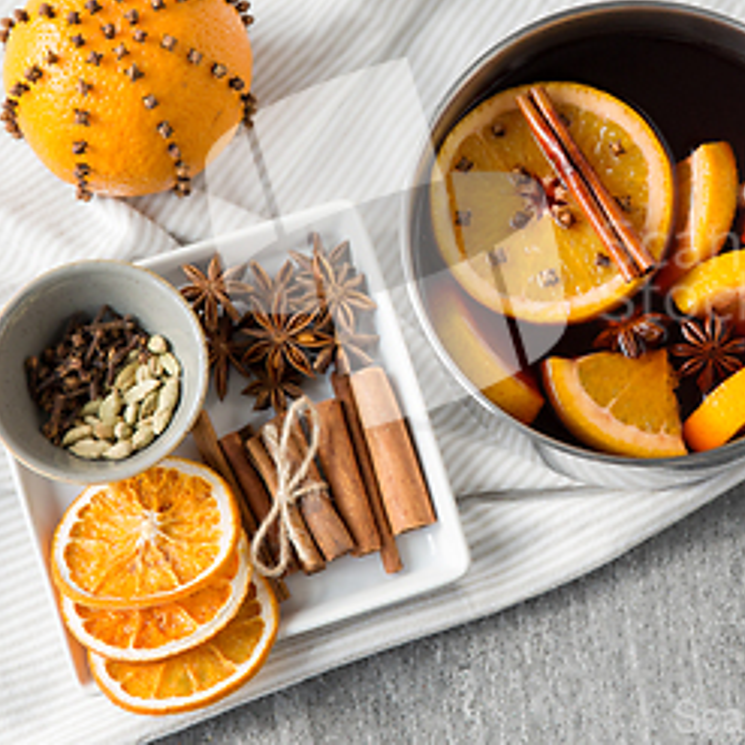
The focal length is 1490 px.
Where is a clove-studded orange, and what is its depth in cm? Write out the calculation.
Position in the image: (128, 70)
Opposite edges: (7, 128), (251, 16)
Apparent span = sqrt((251 - 7)**2 + (128 - 16)**2) = 268 px
Actual span ~ 9.2 cm
Depth = focal length * actual span / apparent span = 1490 * 9.2 / 268 = 51.1 cm
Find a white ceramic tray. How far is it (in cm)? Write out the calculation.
Position in the image: (233, 414)
Opposite edges: (221, 239), (360, 613)
Apparent span = sqrt((360 - 221)**2 + (613 - 239)**2) = 399 px
Actual span ~ 14.2 cm
Depth = focal length * actual span / apparent span = 1490 * 14.2 / 399 = 53.0 cm
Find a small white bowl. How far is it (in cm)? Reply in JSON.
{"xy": [46, 330], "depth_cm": 52.1}
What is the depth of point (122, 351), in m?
0.519
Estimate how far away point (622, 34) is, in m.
0.501
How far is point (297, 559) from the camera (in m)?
0.529
